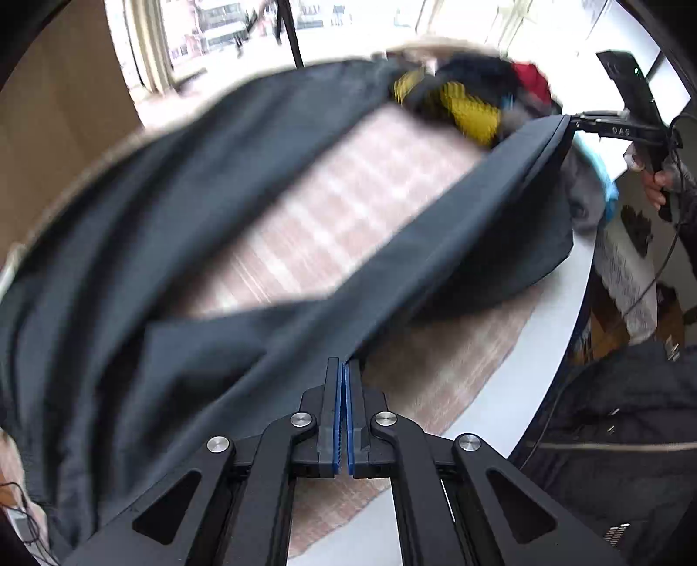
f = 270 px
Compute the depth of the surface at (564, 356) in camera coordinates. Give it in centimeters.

22.9cm

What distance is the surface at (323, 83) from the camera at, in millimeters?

339mm

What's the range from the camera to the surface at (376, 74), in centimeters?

33.3cm

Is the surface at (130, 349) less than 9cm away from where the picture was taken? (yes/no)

no

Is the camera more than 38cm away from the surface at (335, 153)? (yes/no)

no

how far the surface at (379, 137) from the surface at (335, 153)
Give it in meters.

0.072m

